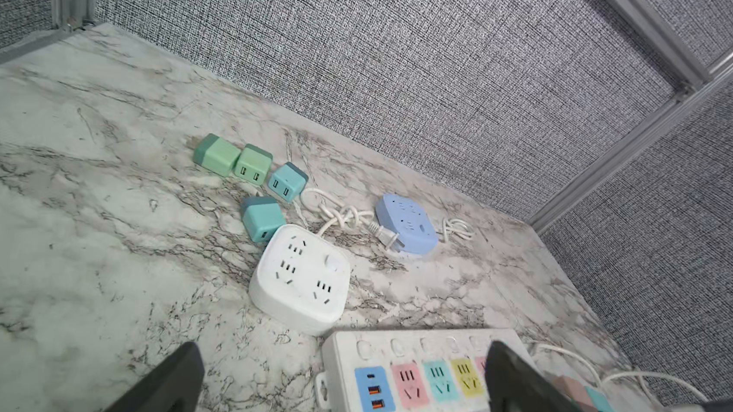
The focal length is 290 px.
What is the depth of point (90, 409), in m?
0.18
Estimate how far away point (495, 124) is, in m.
0.70
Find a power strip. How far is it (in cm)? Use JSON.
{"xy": [402, 381], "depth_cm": 26.4}
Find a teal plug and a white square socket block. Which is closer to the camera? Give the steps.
Teal plug: pixel (286, 181), depth ≈ 38.8 cm
White square socket block: pixel (298, 289), depth ≈ 27.7 cm
Comparison: 27.7 < 38.8
Closer to the camera: white square socket block
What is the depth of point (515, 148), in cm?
74.2
